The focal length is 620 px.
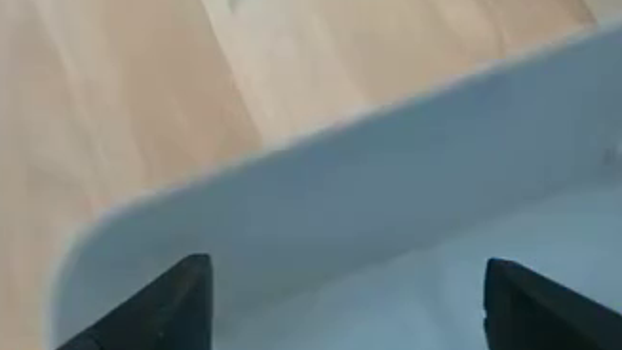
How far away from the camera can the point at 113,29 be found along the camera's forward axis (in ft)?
0.961

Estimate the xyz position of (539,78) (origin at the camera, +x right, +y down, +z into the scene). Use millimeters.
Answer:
(58, -25, 159)

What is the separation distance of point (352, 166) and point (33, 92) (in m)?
0.183

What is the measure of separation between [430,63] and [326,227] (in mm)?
107

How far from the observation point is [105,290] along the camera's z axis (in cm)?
14.8

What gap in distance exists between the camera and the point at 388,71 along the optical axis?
26.0cm

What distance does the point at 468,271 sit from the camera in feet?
0.685

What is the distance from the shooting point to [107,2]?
0.992 feet

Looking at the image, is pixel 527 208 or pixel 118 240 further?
pixel 527 208

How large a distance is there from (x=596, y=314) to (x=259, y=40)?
0.219 m

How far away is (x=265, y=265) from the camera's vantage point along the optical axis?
0.189m

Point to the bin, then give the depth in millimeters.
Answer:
(446, 193), 190 millimeters

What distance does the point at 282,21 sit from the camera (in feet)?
0.921

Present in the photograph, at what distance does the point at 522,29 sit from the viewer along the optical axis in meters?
0.262

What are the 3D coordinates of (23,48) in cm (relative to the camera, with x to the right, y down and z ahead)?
(-14.0, -6.1, 29.5)

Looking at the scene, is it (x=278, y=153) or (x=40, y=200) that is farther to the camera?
(x=40, y=200)

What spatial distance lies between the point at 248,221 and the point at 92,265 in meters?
0.044
